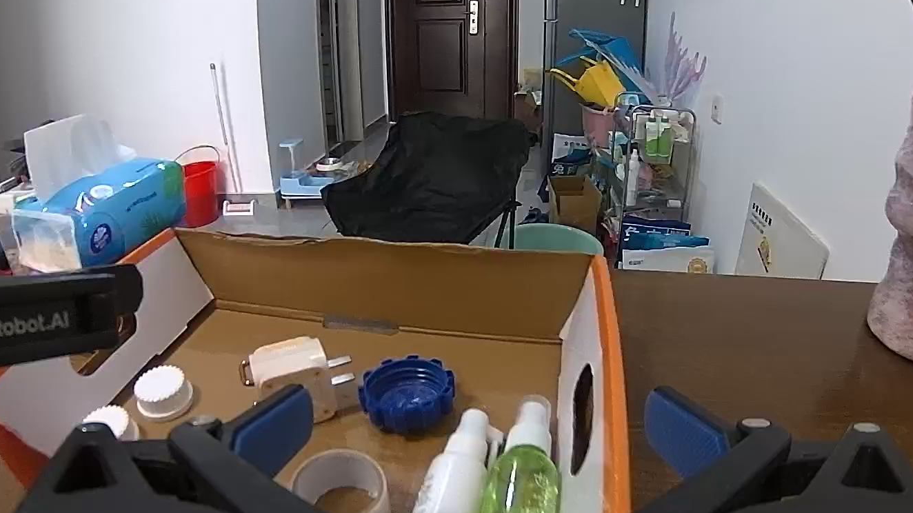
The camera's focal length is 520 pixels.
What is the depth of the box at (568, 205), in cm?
218.6
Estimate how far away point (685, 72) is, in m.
1.824
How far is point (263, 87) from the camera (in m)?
2.385
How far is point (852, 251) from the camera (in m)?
0.786
